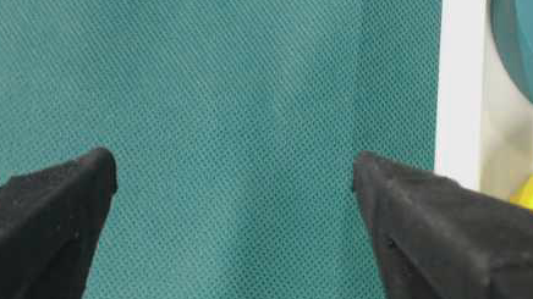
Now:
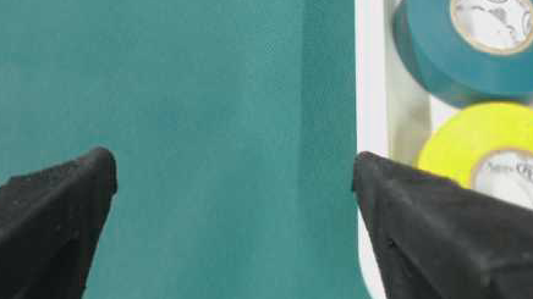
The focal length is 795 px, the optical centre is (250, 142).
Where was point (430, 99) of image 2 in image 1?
out of view
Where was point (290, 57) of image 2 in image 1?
[342, 45]
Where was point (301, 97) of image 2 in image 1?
[354, 104]
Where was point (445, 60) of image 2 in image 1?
out of view
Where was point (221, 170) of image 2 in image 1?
[239, 211]
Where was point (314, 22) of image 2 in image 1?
out of view
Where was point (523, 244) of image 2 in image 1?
on the gripper
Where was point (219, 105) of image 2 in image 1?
[240, 115]
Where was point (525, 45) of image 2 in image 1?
out of view
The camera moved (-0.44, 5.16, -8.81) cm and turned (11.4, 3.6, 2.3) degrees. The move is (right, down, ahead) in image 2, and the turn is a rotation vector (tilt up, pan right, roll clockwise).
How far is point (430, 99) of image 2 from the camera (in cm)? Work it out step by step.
Same point in image 1: out of view, so can't triangulate
Depth ≈ 32.1 cm
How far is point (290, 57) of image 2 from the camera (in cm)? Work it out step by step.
Same point in image 1: (342, 45)
Lens distortion: small
With the camera's turn undone = (342, 45) rotated by (-11.4, -3.6, -2.3) degrees = (290, 201)
Parallax in y = 201 − 57 = 144 px
Pixels from centre = 201 − 142 = 59 px
Depth = (focal length × move down − pixels from centre × move ahead) / parallax = (795 × 5.16 − 59 × (-8.81)) / 144 = (4102.2 − (-519.79)) / 144 = 4621.99 / 144 = 32.1 cm
